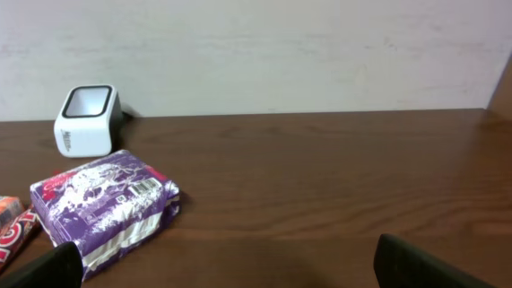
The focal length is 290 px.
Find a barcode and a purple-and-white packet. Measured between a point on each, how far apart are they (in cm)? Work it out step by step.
Barcode: at (148, 184), depth ≈ 31.1 cm
Purple-and-white packet: at (106, 204), depth ≈ 28.1 cm
Gap in the image plane ≈ 3.7 cm
Depth gap = 31.1 - 28.1 = 3.0 cm
Distance = sqrt(gap in the image plane^2 + depth gap^2) = sqrt(3.7^2 + 3.0^2) = 4.8 cm
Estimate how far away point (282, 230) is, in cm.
32.6
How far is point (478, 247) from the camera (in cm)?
29.5
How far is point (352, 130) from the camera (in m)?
0.530
